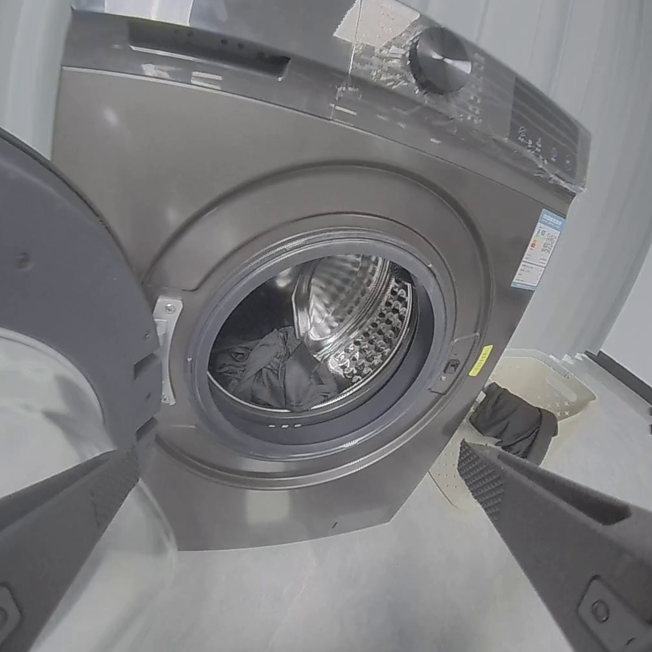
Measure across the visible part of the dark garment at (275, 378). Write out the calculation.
True size: about 12.0 cm
Edge pixels: (264, 336), (283, 409)
Size in pixels = sqrt((283 - 264)^2 + (409 - 336)^2) = 75 px
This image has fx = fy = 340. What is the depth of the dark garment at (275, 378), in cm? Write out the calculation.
Distance = focal length * true size / size in pixels = 340 * 12.0 / 75 = 54.4 cm
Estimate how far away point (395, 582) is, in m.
0.53
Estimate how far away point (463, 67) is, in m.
0.25
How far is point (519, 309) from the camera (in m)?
0.44
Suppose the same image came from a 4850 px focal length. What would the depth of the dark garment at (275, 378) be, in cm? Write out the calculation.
Distance = focal length * true size / size in pixels = 4850 * 12.0 / 75 = 776.0 cm
